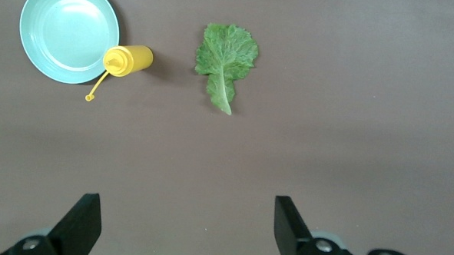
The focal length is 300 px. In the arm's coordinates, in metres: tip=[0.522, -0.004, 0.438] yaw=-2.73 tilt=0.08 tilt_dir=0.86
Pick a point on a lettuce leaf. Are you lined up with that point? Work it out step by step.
Lettuce leaf: pixel (226, 58)
Spot straight below the gripper: (217, 93)
Error right in the picture ≈ 0.016 m
Error up in the picture ≈ 0.065 m
Picture right, in the arm's axes = (cos(yaw), sin(yaw)) = (cos(-2.73), sin(-2.73)) = (-0.916, -0.400)
Picture up, in the arm's axes = (-sin(yaw), cos(yaw)) = (0.400, -0.916)
Move = error right × picture right + error up × picture up = 0.016 × (-0.916, -0.400) + 0.065 × (0.400, -0.916) = (0.011, -0.066) m
Target = tip + move = (0.522, -0.004) + (0.011, -0.066) = (0.533, -0.070) m
Length of the move = √(0.011² + (-0.066)²) = 0.067 m
Lined up (within 0.02 m)? 0.067 ≥ 0.02, so no
